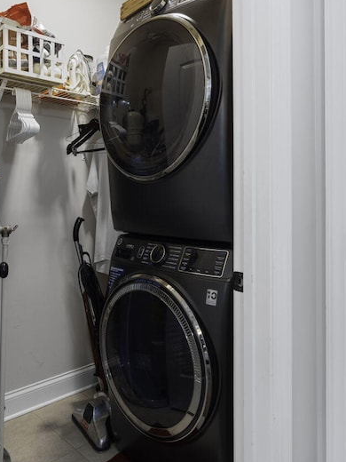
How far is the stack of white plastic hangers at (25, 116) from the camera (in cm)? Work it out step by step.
Endpoints: (28, 90), (18, 143)
Actual size ~ 25.8 cm
Apparent size = sqrt((28 - 18)**2 + (143 - 90)**2) = 54 px
Focal length ~ 410 px
Distance = focal length * actual size / apparent size = 410 * 25.8 / 54 = 195.9 cm
